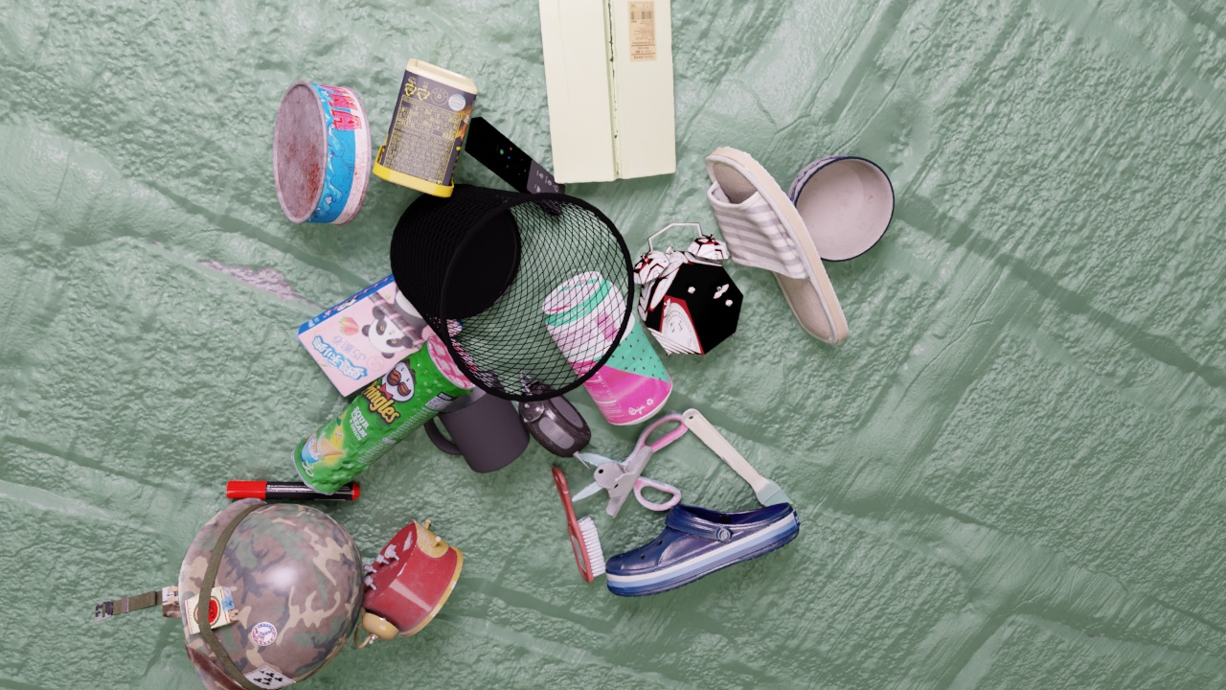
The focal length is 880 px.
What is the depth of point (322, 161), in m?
0.80
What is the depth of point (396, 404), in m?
0.92
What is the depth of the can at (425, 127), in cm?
83.1
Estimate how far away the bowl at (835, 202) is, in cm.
97.1
